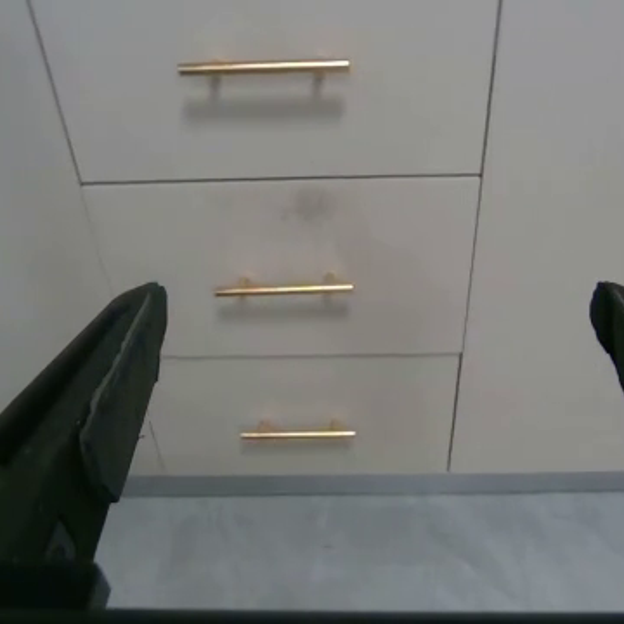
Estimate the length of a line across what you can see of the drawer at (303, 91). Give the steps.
True size ~ 38.1 cm
Edges: (58, 91), (487, 91)
Size in the image = 487 - 58 = 429 px
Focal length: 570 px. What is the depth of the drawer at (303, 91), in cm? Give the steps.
Depth = focal length * true size / size in the image = 570 * 38.1 / 429 = 50.6 cm
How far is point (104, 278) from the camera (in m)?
0.61
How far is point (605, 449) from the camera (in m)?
0.78
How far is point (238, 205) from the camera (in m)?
0.56
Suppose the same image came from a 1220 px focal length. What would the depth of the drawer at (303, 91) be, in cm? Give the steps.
Depth = focal length * true size / size in the image = 1220 * 38.1 / 429 = 108.3 cm
